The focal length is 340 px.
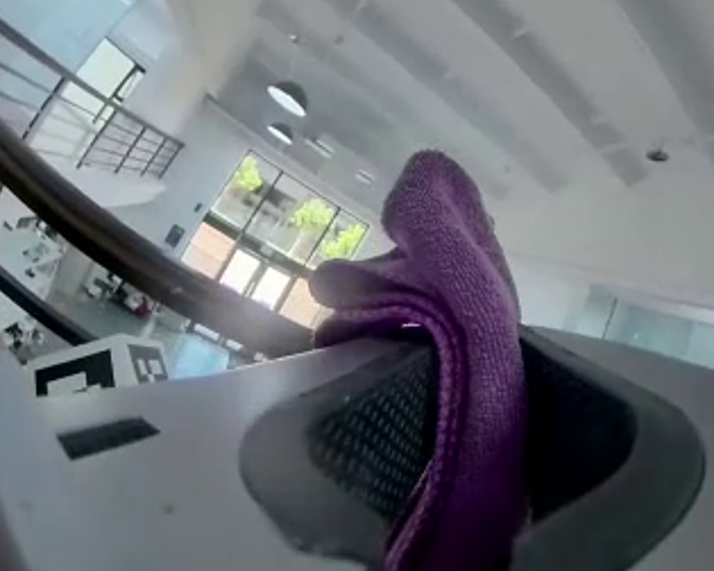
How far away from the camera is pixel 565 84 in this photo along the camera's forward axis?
9.253 feet

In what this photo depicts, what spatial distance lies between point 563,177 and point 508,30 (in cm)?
313.6

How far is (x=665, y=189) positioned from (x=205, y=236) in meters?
8.987

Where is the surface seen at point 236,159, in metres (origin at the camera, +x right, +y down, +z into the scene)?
(-2.820, -2.626, 7.644)

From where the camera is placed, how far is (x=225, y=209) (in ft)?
26.149

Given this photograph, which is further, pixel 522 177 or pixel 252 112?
pixel 252 112

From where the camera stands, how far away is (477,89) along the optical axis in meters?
3.857

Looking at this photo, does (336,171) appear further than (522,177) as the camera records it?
Yes

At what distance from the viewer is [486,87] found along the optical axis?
368.4 cm

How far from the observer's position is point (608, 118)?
9.432 feet

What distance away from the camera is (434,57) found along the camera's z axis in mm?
3722

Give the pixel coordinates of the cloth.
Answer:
[447, 359]

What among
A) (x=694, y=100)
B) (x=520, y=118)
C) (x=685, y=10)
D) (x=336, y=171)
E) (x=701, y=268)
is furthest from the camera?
(x=336, y=171)

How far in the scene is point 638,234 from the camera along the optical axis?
363.6 centimetres

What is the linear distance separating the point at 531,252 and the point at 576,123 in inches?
108.50

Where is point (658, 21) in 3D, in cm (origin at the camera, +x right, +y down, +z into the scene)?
(219.9, -188.5, 134.8)

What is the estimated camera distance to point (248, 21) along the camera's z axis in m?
4.691

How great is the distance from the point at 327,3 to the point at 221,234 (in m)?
5.875
